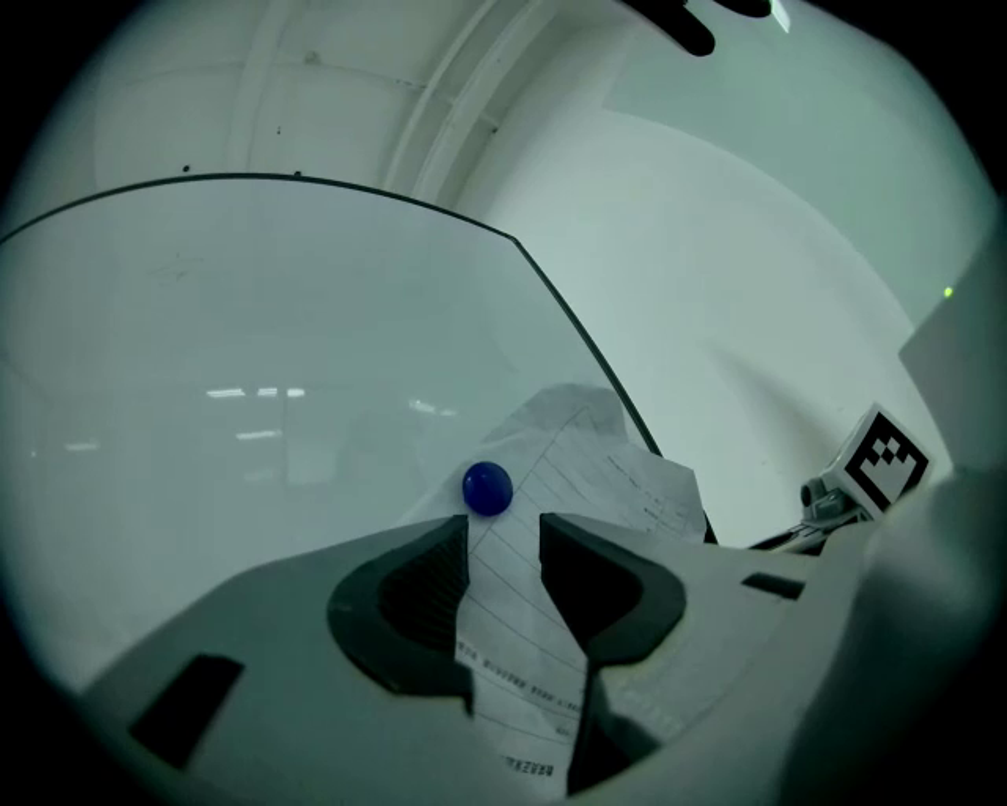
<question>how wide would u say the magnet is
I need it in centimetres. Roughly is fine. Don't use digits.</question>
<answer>three centimetres</answer>
